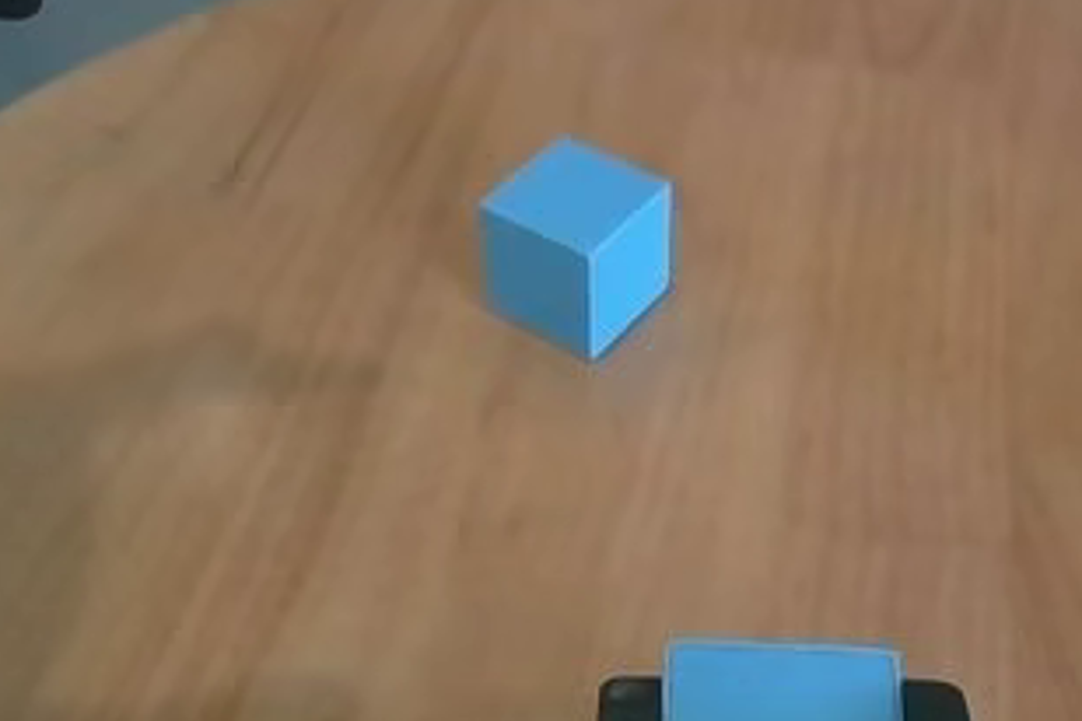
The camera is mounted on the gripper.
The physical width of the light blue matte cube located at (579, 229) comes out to 4.5 cm.
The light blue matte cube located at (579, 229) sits 28.5 cm from the camera.
